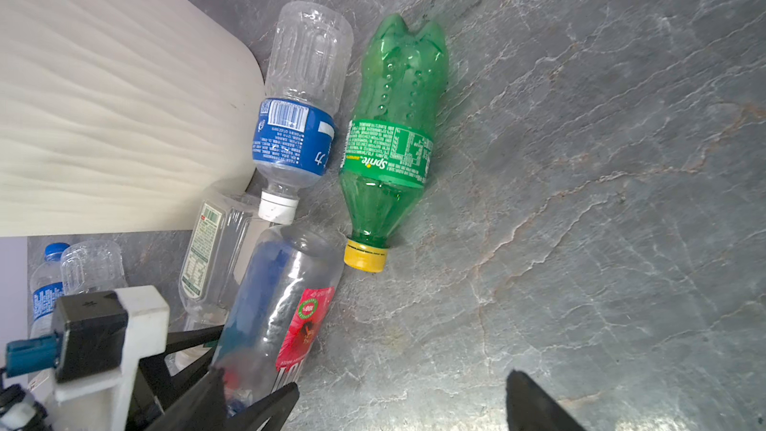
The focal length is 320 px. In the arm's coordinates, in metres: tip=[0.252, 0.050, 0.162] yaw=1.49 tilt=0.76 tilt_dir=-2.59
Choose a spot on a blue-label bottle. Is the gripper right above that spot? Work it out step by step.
Blue-label bottle: pixel (298, 129)
Where the gripper would land: (468, 307)
Offset right in the image: about -0.109 m
Offset up in the image: about 0.124 m
Image right, in the arm's axes = (cos(yaw), sin(yaw)) = (cos(1.49), sin(1.49)) = (0.081, 0.997)
Image up, in the arm's axes = (-sin(yaw), cos(yaw)) = (-0.997, 0.081)
Move = offset right * image right + offset up * image up = -0.109 * (0.081, 0.997) + 0.124 * (-0.997, 0.081) = (-0.132, -0.099) m
Goal = tip + move = (0.252, 0.050) + (-0.132, -0.099) = (0.120, -0.049) m
Length of the move = sqrt((-0.132)^2 + (-0.099)^2) = 0.165 m
Lined up (within 0.02 m)? 0.165 >= 0.02, so no
